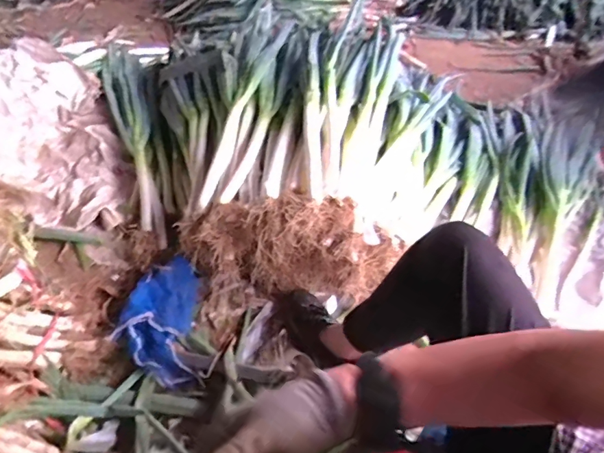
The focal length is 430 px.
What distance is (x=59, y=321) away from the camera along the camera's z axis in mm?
836

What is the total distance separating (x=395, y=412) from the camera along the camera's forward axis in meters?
0.359

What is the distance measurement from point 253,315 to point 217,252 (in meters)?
0.163

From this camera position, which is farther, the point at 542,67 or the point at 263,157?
the point at 542,67

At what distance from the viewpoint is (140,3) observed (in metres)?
2.075

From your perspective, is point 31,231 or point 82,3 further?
point 82,3

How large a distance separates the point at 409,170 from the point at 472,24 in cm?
116.9

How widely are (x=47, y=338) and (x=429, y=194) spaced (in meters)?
0.991

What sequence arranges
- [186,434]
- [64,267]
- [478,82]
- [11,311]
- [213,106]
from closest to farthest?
[186,434] < [11,311] < [64,267] < [213,106] < [478,82]

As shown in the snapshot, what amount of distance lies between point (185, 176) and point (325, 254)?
1.655 ft

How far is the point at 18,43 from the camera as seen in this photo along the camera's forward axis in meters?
1.349

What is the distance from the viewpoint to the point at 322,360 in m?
0.822

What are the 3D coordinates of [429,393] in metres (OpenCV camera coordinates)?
(0.105, 0.139, 0.358)

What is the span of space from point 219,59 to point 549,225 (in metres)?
1.025

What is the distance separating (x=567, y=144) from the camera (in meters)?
1.366

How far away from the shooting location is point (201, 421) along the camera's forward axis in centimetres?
76.0

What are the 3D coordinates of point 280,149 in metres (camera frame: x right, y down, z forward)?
(-0.052, -0.181, 0.999)

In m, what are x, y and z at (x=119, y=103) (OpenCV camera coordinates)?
(-0.588, -0.394, 1.356)

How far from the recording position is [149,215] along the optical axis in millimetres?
1074

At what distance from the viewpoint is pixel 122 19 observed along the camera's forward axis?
194.2 centimetres

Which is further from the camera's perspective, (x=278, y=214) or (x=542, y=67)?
(x=542, y=67)

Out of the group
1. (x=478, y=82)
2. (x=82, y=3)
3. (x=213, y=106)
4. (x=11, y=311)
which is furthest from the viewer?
(x=82, y=3)

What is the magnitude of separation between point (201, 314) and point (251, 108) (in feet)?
1.786
